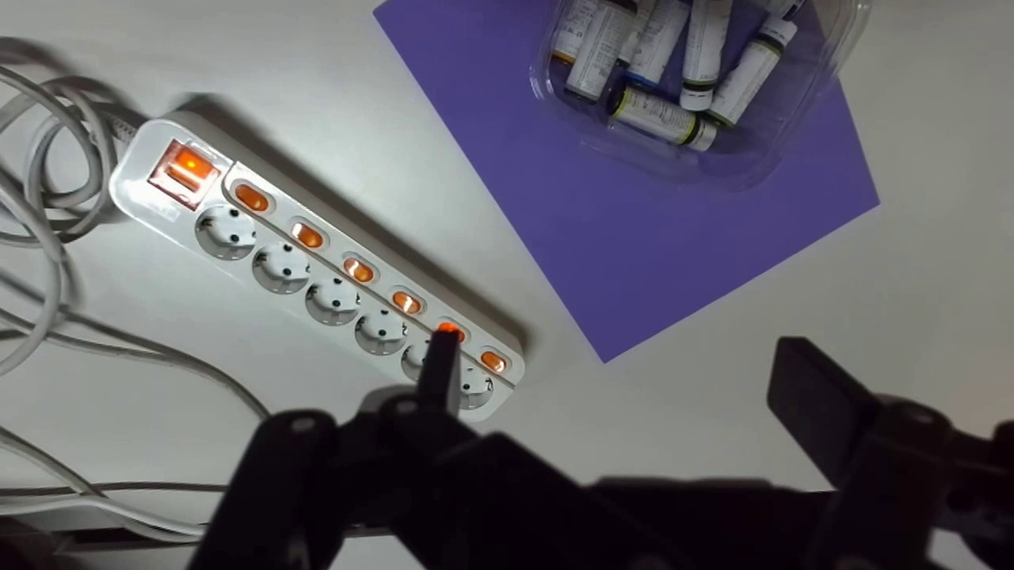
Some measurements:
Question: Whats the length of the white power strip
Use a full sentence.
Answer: The overall length of the white power strip works out to 0.312 meters.

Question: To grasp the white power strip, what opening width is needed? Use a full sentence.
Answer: The real-world width of the white power strip is close to 0.079 meters.

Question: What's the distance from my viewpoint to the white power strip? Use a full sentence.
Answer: From where the picture was taken, the white power strip is about 0.379 meters away.

